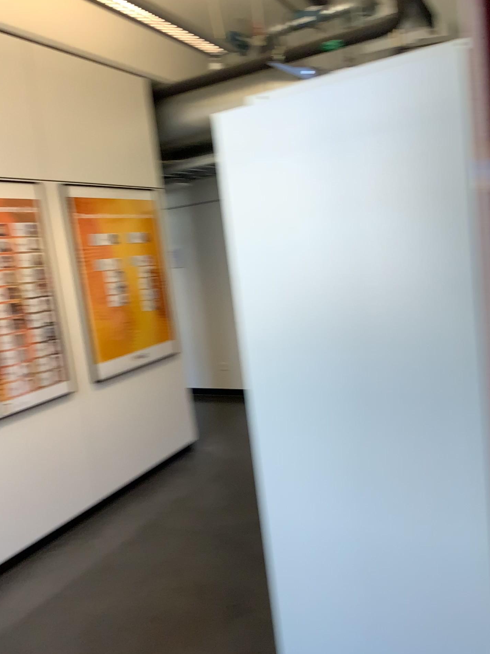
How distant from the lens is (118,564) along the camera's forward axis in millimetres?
2950

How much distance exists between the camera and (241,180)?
1173 millimetres

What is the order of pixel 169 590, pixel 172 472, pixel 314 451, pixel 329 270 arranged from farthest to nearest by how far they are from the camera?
1. pixel 172 472
2. pixel 169 590
3. pixel 314 451
4. pixel 329 270

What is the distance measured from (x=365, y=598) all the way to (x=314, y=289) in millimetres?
698

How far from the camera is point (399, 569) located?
1.18m

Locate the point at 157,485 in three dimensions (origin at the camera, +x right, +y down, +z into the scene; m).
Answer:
(-0.62, 1.11, 3.89)

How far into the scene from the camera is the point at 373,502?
1172mm

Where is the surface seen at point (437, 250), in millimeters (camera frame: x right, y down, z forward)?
(359, -143, 1024)

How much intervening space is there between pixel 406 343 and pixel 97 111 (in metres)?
3.23

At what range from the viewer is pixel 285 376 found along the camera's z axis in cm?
122

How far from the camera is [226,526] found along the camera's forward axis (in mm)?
3221

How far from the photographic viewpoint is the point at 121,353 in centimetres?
378

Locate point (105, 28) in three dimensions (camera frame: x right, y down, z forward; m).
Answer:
(-0.92, -1.97, 3.61)

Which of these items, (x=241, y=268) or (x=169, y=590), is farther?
(x=169, y=590)

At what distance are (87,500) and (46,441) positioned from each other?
1.77 ft

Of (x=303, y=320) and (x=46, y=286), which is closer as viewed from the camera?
(x=303, y=320)

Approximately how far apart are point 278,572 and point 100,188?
294 centimetres

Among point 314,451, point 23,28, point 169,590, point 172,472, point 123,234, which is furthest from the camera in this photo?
point 172,472

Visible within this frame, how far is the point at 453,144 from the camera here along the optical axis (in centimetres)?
99

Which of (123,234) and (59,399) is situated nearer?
(59,399)

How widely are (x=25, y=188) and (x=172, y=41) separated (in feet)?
6.18

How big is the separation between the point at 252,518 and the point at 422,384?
8.06ft

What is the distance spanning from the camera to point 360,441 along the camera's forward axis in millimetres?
1160
